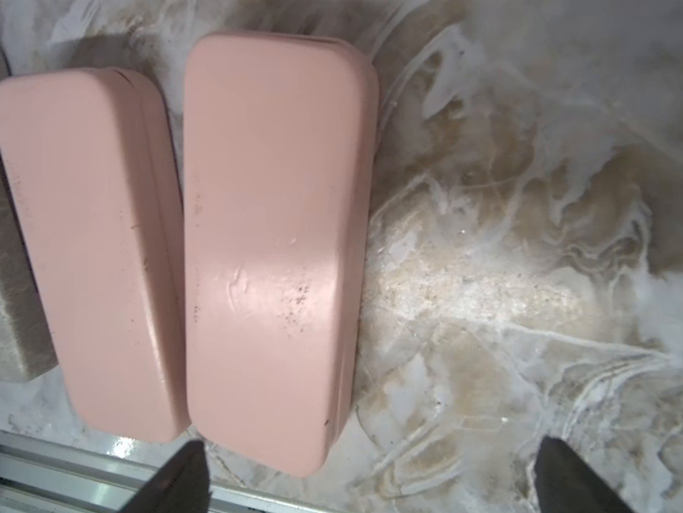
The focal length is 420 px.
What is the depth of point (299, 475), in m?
0.18
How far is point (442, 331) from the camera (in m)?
0.17
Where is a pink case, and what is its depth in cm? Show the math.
Position in the image: (82, 128)
Endpoints: (69, 70), (148, 440)
Span in pixels = sqrt((148 - 69)^2 + (440 - 70)^2) = 378 px
Actual span: about 15.7 cm
Distance = focal length * actual span / span in pixels = 420 * 15.7 / 378 = 17.4 cm
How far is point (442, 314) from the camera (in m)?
0.17
